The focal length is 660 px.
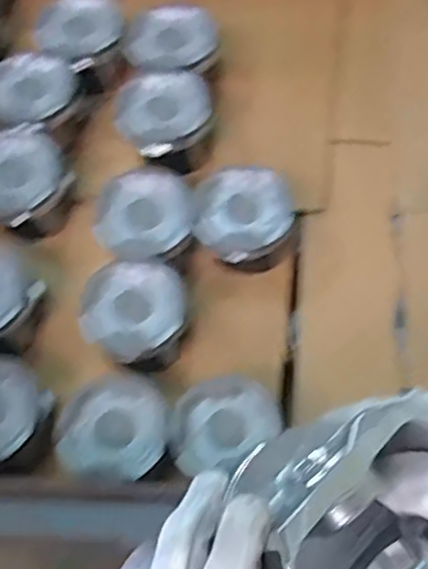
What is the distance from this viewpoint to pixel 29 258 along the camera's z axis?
0.708 m

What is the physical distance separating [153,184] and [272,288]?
0.148 metres

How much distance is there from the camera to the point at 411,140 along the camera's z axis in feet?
2.291

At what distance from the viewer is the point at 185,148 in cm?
72.7

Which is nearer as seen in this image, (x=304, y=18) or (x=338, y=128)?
(x=338, y=128)

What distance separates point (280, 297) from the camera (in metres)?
0.659

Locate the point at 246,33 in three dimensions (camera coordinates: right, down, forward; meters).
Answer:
(0.045, -0.297, 0.857)

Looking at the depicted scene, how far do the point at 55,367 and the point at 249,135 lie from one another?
1.107 ft

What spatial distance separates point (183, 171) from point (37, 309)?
20.8 cm

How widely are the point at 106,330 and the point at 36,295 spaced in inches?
4.03

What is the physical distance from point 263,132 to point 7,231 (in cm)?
29.2

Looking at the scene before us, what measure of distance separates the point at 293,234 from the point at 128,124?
193 mm

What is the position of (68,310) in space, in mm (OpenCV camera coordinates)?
(-137, 29, 677)

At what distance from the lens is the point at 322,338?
0.632 metres

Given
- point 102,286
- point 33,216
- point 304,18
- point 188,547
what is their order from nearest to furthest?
point 188,547
point 102,286
point 33,216
point 304,18

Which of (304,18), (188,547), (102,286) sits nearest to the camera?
(188,547)

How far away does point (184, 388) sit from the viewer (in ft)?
2.135

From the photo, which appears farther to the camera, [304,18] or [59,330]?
[304,18]

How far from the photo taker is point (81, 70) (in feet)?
2.573

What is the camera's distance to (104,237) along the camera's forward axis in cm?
65.7

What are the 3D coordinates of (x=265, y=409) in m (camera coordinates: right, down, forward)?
(0.044, 0.108, 0.558)

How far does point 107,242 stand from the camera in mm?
656
